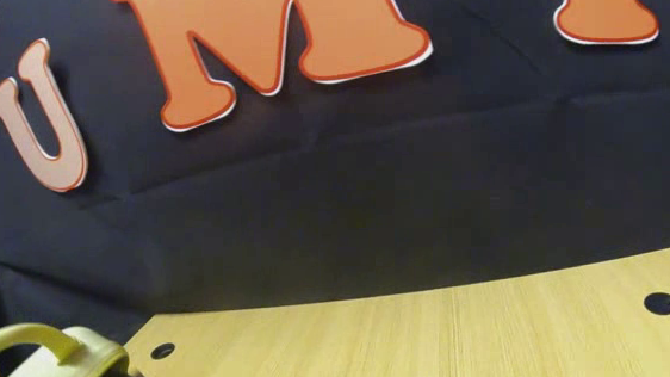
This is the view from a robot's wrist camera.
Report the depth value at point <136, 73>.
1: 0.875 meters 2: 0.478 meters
2: 0.478 meters
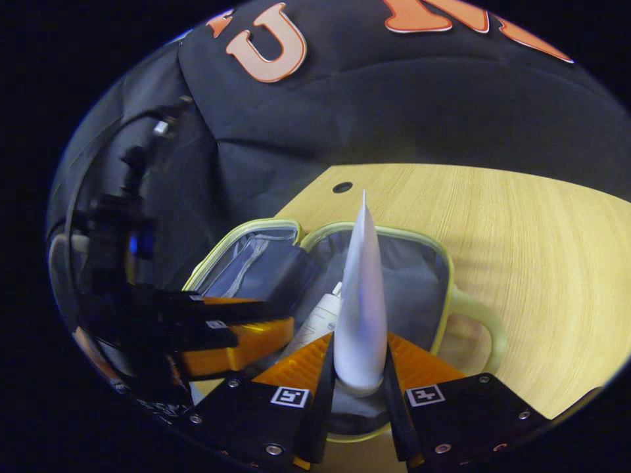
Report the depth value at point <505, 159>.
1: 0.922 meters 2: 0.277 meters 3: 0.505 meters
2: 0.277 meters
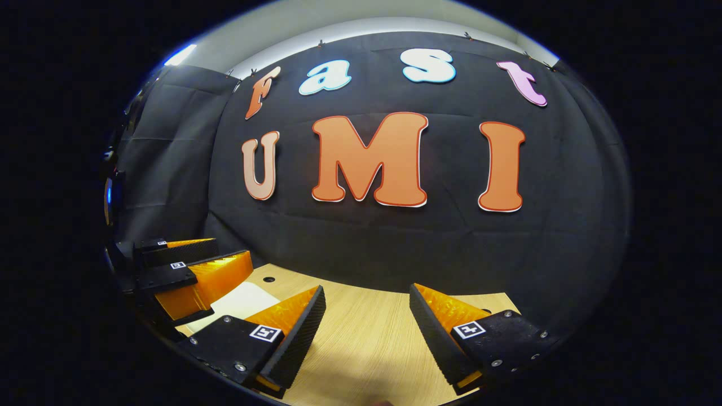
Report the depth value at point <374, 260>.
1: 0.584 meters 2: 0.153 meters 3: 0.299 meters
1: 0.584 meters
